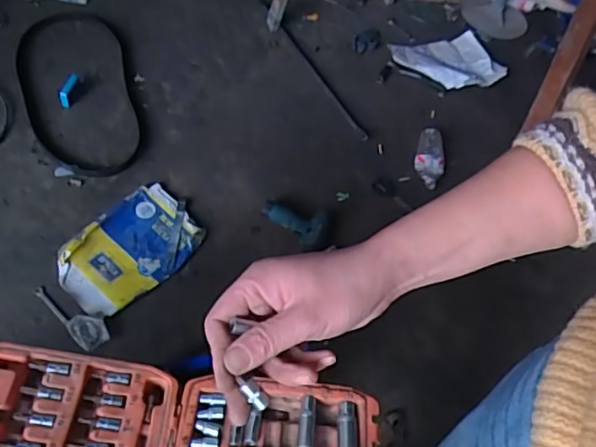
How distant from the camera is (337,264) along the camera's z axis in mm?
355

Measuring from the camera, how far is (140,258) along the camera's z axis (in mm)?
1319

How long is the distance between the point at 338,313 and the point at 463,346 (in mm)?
1064

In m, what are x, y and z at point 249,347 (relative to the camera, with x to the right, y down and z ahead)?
(-0.030, 0.075, 0.339)

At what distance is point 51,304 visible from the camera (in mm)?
1237

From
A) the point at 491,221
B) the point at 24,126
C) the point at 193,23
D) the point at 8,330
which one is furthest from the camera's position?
the point at 193,23

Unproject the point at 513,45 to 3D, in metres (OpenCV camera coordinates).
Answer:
(0.775, -0.638, 2.001)

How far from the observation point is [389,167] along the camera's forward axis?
5.326ft

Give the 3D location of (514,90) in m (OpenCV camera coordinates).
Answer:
(0.724, -0.444, 1.862)

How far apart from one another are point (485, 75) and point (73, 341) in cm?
149.6

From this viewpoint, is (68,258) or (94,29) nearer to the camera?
(68,258)

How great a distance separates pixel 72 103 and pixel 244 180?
0.484m

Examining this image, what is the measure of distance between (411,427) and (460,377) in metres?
0.177

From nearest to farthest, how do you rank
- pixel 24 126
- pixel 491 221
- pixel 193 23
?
1. pixel 491 221
2. pixel 24 126
3. pixel 193 23

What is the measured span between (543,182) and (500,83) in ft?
5.460

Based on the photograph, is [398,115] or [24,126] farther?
[398,115]

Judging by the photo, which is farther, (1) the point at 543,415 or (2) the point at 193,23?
(2) the point at 193,23

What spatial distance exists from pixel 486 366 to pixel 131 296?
2.781 ft

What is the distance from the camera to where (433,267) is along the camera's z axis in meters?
0.371

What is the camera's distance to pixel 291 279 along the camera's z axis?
13.75 inches

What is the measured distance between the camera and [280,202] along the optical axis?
146.5cm

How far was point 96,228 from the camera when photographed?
1323 mm

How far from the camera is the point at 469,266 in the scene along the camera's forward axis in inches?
15.10
